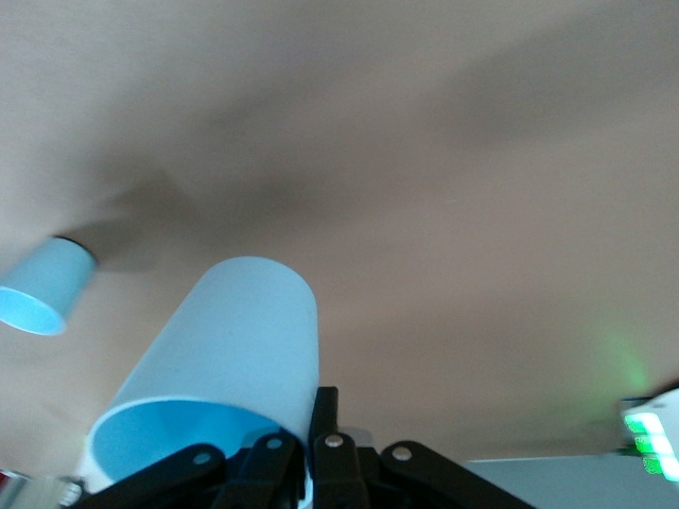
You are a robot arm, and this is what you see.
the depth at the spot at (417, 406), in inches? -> Roughly 25.0 inches
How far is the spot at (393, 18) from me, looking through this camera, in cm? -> Roughly 25.8 centimeters
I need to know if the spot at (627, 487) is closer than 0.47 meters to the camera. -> No
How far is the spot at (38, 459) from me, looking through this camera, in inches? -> Roughly 43.8 inches
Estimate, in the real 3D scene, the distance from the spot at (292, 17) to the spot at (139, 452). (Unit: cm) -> Roughly 25.8 centimeters
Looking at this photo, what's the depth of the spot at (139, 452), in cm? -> Roughly 14.9 centimeters
